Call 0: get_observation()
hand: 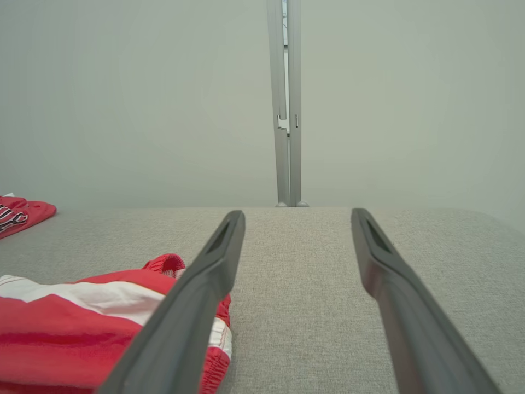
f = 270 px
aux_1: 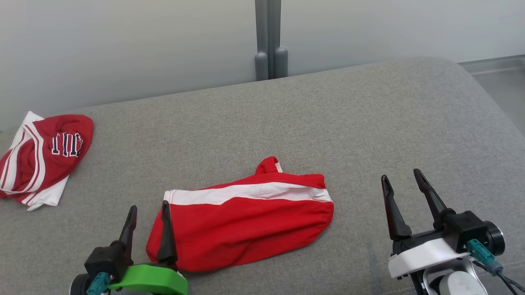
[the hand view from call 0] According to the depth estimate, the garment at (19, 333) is 22.6 cm from the camera.
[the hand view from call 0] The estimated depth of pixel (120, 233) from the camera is 45.3 cm.
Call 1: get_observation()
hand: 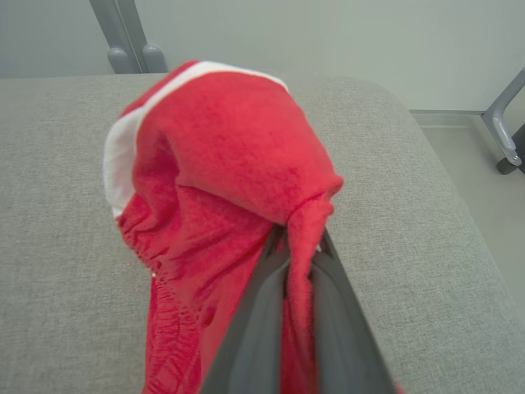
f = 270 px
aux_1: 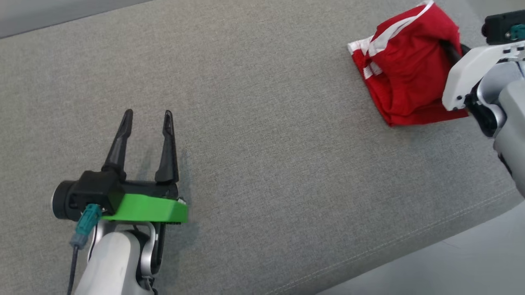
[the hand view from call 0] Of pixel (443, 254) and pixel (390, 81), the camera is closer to pixel (443, 254).
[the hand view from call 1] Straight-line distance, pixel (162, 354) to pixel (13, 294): 11.5 cm.
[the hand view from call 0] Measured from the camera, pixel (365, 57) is 65.0 cm away.
